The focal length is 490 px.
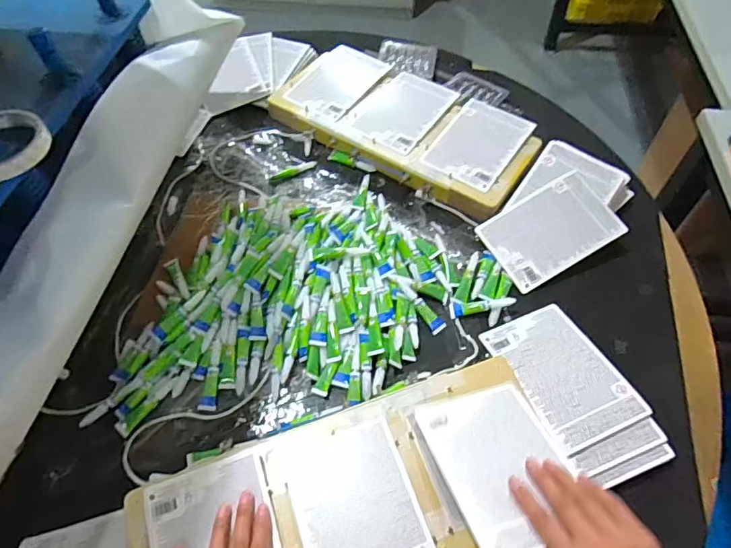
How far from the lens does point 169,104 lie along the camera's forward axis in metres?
0.616

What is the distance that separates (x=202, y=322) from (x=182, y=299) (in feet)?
0.144

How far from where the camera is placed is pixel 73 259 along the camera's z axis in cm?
50.2

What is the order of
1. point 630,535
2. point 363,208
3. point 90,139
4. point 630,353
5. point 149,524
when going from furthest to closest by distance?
point 363,208, point 630,353, point 90,139, point 149,524, point 630,535

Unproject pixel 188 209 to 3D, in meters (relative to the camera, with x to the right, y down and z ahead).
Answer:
(-0.268, -0.098, 0.741)

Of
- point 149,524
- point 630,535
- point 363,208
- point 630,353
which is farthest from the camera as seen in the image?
point 363,208

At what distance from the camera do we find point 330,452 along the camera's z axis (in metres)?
0.509

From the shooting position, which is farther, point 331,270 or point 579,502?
point 331,270

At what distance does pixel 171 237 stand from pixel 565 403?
56.4 centimetres

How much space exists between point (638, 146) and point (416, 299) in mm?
1929

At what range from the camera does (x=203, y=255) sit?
0.664m

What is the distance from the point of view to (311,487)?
0.489 m

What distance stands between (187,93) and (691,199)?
0.877 metres

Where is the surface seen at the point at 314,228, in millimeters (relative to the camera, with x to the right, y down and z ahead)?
(-71, -63, 676)

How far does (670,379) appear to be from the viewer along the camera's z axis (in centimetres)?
59.0

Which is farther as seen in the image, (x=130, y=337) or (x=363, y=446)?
(x=130, y=337)

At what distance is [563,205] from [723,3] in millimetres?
730

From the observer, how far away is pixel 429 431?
49.5 centimetres

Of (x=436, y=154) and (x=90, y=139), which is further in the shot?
(x=436, y=154)

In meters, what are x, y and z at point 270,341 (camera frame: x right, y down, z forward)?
(-0.116, 0.083, 0.600)

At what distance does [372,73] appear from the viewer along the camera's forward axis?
0.848 meters

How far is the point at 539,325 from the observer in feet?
2.029

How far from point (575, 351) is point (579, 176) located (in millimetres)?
258
